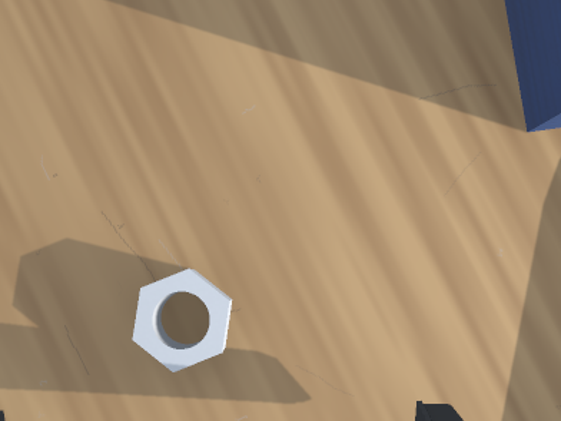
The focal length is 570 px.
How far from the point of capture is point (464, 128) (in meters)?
0.14

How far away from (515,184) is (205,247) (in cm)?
7.4

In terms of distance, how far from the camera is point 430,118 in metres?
0.14

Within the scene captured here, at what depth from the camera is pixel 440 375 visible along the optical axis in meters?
0.13

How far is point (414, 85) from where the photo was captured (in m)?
0.14

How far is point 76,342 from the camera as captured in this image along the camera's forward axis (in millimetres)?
129

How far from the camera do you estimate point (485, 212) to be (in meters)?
0.14

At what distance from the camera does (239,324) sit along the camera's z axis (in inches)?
5.12

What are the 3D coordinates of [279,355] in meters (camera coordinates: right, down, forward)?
(0.000, 0.033, 0.130)

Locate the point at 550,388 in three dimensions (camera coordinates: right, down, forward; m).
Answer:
(0.062, 0.041, 0.130)

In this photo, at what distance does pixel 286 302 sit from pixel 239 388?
0.02 metres

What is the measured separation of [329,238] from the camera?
133 millimetres
